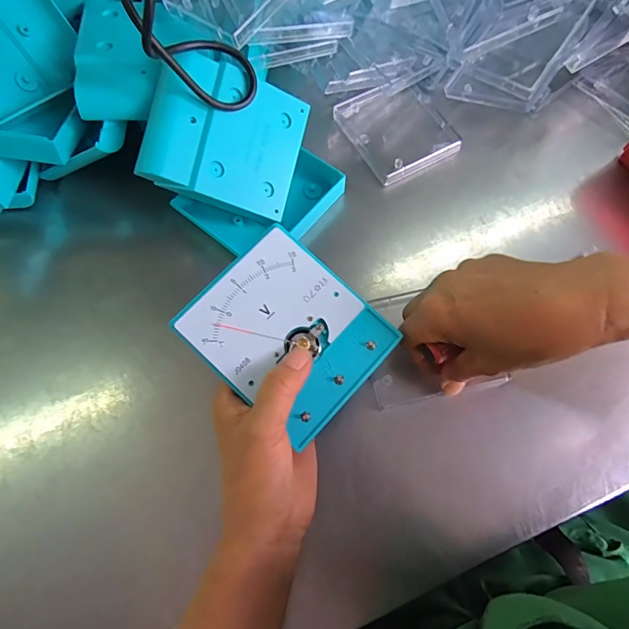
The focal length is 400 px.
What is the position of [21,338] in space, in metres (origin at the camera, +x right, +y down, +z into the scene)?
(-0.231, 0.019, 0.318)

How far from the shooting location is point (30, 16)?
33.0 cm

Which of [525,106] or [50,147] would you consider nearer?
[50,147]

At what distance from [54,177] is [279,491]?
34.9 cm

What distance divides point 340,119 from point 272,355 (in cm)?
26.1

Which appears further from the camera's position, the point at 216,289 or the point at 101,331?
the point at 101,331

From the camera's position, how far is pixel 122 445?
292 mm

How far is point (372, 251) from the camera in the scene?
1.154 ft

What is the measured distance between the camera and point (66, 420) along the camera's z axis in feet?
0.989

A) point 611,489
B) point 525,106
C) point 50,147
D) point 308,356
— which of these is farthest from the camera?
point 525,106

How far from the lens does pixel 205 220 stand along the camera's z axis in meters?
0.339

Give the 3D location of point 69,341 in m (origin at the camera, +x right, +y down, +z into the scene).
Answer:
(-0.192, 0.022, 0.316)

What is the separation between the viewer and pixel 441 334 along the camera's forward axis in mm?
240

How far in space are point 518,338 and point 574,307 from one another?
2.9 cm

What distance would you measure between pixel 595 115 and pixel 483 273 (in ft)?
0.941

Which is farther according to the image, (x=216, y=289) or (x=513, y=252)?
(x=513, y=252)

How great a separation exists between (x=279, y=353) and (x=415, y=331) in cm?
8.7

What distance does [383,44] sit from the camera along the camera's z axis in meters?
0.396

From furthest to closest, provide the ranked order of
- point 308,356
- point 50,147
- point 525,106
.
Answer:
point 525,106 → point 50,147 → point 308,356

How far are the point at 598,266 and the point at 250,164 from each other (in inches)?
9.66

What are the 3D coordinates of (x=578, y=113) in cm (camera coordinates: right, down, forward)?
(25.8, -19.7, 39.4)

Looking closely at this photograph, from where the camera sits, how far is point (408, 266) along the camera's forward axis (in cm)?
34.0

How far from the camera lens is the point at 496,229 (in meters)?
0.346
